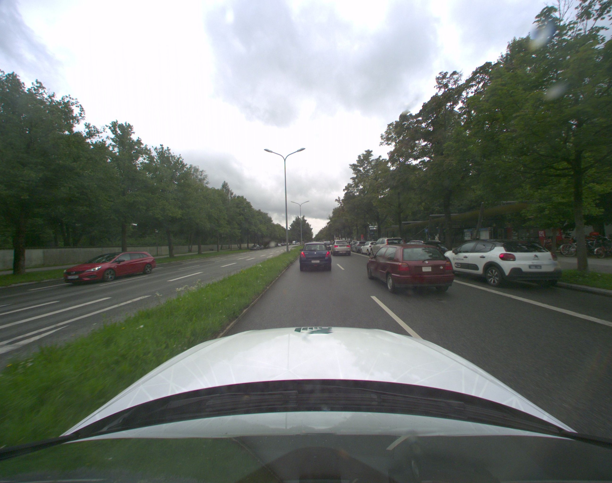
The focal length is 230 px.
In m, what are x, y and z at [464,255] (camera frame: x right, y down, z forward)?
(5.80, 0.57, 8.60)

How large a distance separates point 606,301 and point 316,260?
28.8ft

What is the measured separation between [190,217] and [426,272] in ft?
91.7

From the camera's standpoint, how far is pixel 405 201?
20.7 metres

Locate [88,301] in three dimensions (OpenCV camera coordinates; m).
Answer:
(-6.86, 1.86, 7.08)

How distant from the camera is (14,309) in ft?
21.9

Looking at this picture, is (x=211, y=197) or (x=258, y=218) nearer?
(x=211, y=197)

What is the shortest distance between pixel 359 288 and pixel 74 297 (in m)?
9.74

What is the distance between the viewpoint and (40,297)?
8.22 meters

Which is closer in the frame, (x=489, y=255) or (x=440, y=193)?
(x=489, y=255)

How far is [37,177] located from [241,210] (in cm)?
4734

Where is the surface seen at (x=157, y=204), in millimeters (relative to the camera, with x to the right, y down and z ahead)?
(-18054, -4120, 27076)

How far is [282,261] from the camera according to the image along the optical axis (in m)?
14.4

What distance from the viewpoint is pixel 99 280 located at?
11.2 m

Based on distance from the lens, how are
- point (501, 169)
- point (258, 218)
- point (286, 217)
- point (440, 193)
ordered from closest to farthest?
point (501, 169)
point (440, 193)
point (286, 217)
point (258, 218)

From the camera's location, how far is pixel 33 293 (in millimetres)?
9385

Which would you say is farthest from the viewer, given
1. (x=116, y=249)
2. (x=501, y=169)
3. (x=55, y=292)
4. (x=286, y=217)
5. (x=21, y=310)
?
(x=116, y=249)

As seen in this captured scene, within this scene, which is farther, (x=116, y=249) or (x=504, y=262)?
(x=116, y=249)

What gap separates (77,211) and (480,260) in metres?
30.2

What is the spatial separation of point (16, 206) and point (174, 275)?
434 inches

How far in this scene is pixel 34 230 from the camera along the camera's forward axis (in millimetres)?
36404

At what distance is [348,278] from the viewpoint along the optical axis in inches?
367

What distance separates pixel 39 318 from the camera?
5341 mm
